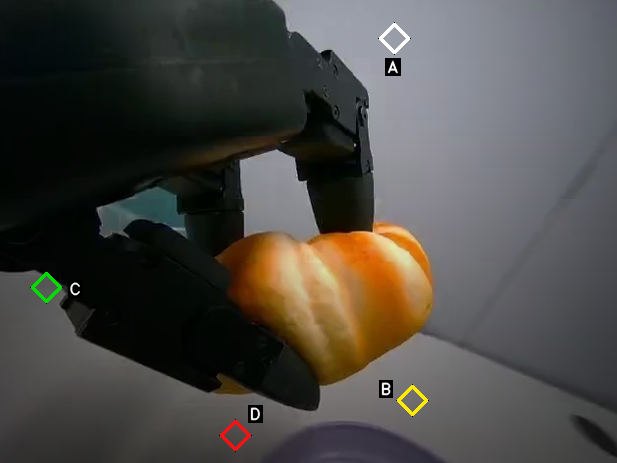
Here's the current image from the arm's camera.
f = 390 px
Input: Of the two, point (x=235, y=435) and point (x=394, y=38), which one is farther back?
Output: Point (x=394, y=38) is deeper.
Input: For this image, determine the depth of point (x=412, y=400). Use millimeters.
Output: Somewhere near 379 millimeters.
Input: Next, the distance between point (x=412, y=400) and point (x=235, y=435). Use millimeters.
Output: approx 197 millimeters
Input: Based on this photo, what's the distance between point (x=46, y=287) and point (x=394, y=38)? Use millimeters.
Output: Close to 401 millimeters.
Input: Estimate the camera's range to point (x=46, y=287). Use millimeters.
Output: 306 millimeters from the camera.
